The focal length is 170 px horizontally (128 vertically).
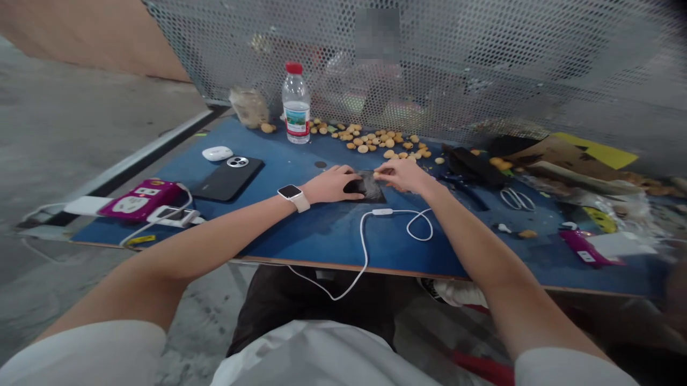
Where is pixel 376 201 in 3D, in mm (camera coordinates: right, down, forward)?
(84, 18, 390)

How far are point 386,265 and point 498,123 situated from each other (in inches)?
37.25

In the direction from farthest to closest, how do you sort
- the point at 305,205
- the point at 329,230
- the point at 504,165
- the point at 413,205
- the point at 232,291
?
1. the point at 232,291
2. the point at 504,165
3. the point at 413,205
4. the point at 329,230
5. the point at 305,205

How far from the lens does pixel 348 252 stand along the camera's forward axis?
306 millimetres

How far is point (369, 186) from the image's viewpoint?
0.418 meters

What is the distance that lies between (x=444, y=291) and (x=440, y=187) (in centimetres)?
96.8

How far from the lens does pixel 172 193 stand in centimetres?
31.1

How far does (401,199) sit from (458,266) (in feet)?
0.663

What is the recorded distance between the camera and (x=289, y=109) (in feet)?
1.287

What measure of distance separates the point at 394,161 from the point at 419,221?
192 mm

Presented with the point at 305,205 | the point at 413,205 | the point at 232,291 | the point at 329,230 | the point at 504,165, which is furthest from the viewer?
the point at 232,291

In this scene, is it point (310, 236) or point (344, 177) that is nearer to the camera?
point (310, 236)

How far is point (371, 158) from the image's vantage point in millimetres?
496

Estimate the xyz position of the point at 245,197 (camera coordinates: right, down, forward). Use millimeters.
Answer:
(-199, 5, 349)

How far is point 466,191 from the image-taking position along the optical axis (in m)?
0.460

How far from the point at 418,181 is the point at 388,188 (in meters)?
0.085

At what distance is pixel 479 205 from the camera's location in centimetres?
43.5

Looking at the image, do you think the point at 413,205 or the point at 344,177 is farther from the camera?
the point at 413,205

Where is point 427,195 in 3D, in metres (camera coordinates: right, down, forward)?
(0.175, 0.001, 0.337)

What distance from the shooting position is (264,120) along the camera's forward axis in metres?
0.504

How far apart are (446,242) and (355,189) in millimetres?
242

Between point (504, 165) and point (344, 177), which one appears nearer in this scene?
point (344, 177)

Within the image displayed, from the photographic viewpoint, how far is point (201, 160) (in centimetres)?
39.9
